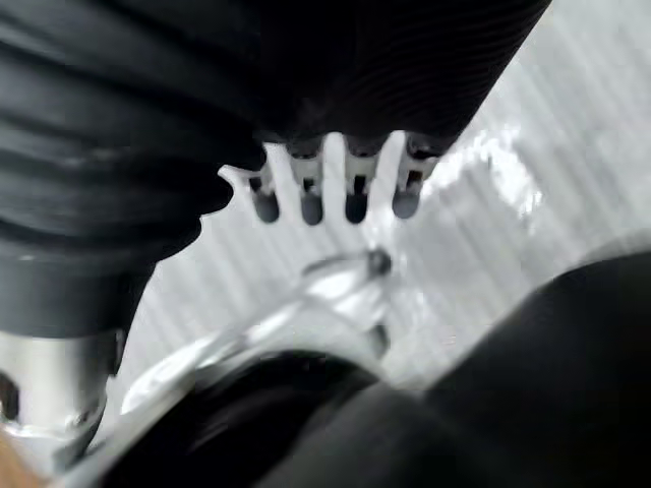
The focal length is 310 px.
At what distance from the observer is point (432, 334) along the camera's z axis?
596mm

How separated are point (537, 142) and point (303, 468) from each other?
2.162ft

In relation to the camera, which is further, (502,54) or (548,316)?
(548,316)

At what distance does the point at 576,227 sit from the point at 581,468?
0.61 m

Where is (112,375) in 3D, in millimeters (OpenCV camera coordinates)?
(-51, 29, 76)

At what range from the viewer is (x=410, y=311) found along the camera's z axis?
1.961 ft

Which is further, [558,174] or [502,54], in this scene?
[558,174]

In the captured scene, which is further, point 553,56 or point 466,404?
point 553,56

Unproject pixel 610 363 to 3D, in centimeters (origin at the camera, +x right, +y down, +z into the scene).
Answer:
(11.5, 4.2, 12.0)

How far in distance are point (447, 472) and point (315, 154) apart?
0.365 feet

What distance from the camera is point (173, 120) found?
43mm

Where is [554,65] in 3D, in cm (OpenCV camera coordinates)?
(41.2, -33.4, 53.3)

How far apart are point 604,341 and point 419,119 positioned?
13.5cm

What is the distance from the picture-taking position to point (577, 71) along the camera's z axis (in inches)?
20.82

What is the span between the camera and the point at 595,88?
20.80 inches

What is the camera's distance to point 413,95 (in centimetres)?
6.6

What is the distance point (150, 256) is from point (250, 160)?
0.085 feet

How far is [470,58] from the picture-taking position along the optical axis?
60mm

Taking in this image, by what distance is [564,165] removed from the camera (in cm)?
54.3

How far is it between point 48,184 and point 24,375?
4.5 centimetres

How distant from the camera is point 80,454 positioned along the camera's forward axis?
10.3 centimetres

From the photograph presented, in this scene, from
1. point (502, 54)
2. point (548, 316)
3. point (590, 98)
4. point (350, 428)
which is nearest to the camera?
point (502, 54)

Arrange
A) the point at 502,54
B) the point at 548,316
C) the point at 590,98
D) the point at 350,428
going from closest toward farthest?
the point at 502,54
the point at 350,428
the point at 548,316
the point at 590,98
